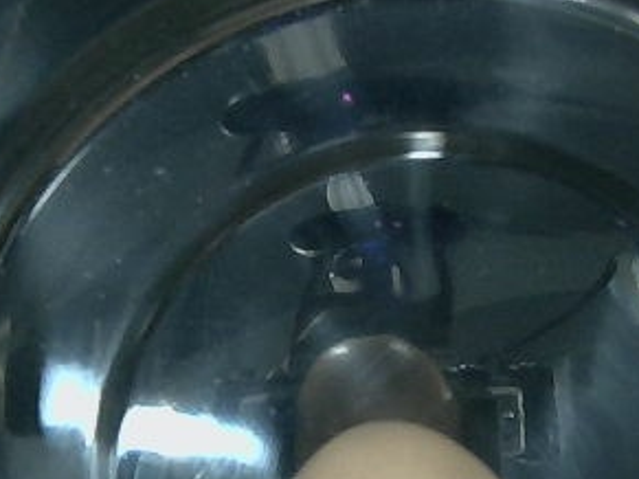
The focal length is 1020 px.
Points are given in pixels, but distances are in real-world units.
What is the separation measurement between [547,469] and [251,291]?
66 millimetres

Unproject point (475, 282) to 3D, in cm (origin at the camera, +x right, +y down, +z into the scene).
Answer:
(3.0, 0.8, 19.4)

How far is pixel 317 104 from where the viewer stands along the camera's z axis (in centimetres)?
18.4

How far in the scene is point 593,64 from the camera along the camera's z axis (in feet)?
0.588

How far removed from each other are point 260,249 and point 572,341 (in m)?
0.062

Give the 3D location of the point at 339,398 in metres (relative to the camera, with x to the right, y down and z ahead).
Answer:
(0.004, 0.029, 0.188)

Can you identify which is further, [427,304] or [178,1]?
[427,304]

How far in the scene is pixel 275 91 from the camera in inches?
7.11

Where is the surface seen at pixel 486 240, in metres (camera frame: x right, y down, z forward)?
(0.032, 0.000, 0.194)

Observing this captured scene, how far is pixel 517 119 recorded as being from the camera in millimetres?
188

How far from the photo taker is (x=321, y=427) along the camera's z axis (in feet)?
0.608

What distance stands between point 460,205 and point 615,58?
3.9 centimetres

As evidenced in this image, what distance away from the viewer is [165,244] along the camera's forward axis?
189mm

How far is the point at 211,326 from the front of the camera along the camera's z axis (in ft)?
0.632

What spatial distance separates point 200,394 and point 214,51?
65 mm

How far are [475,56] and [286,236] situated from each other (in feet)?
0.159

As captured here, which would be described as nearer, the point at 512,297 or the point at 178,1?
the point at 178,1

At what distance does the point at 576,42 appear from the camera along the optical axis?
0.582 feet

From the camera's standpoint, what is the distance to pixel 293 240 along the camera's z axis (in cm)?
19.3

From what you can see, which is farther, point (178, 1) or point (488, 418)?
point (488, 418)
